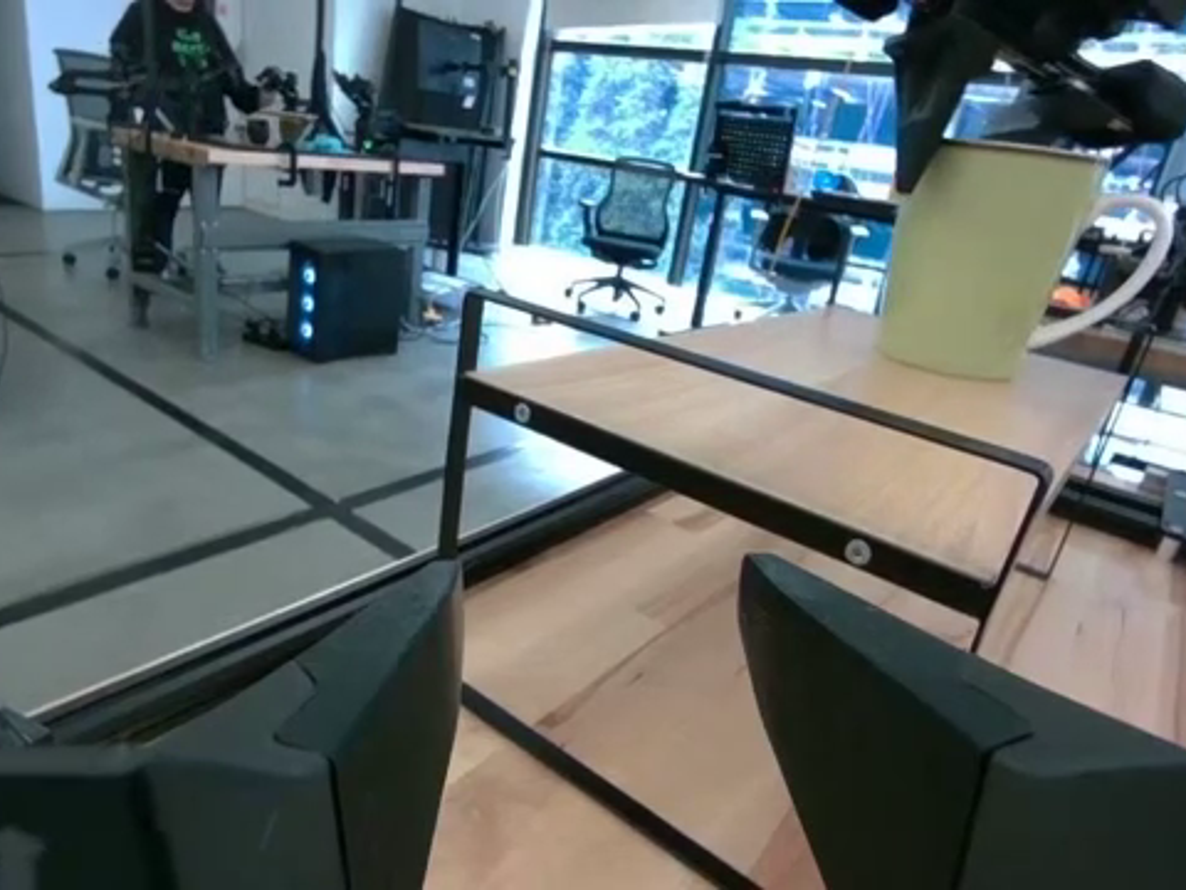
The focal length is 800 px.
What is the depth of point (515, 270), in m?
5.459
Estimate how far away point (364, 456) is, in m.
2.770
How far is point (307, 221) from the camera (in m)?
3.593
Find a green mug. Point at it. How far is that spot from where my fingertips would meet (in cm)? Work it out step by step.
Where the fingertips would meet: pixel (599, 592), depth ≈ 11.0 cm
Green mug: pixel (1001, 206), depth ≈ 41.9 cm
Ahead = object depth - fingertip depth = 41.9 - 11.0 = 30.9 cm
Right of the fingertips ≈ 24.2 cm
Down from the fingertips ≈ -14.9 cm
Total distance = √(ahead² + right² + down²) = √(30.9² + 24.2² + (-14.9)²) = 42.0 cm
